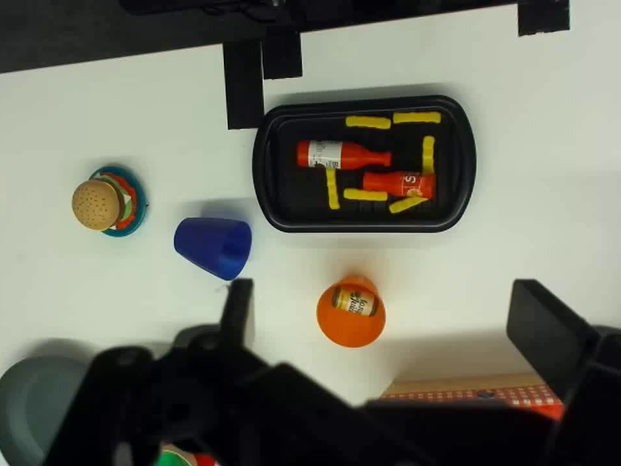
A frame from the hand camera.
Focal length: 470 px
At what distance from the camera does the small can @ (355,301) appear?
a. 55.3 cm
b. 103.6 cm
a

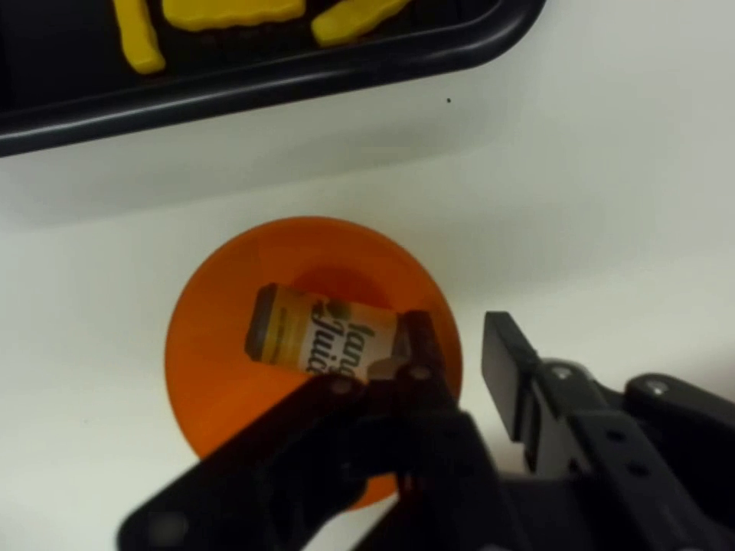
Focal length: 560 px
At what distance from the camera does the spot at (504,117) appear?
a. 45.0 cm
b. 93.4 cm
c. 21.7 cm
c

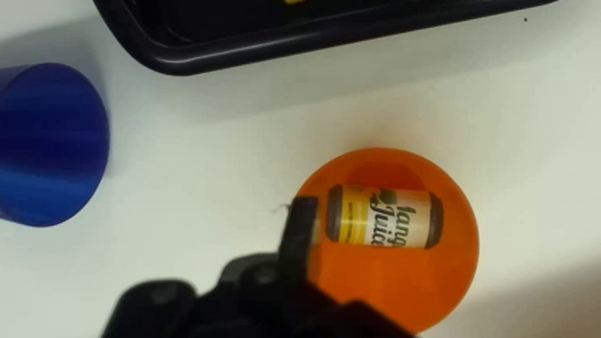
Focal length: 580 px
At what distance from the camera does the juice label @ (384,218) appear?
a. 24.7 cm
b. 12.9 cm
a

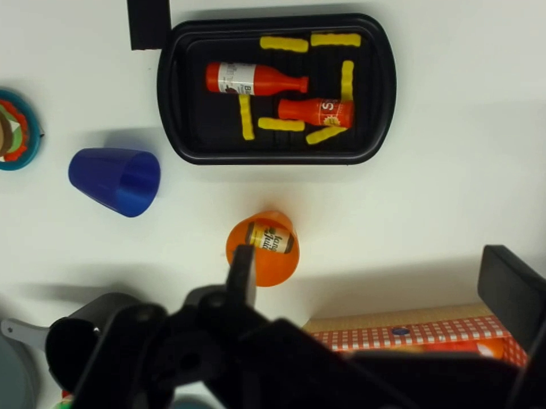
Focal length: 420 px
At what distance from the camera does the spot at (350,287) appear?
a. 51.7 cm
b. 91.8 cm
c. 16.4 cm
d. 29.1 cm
a

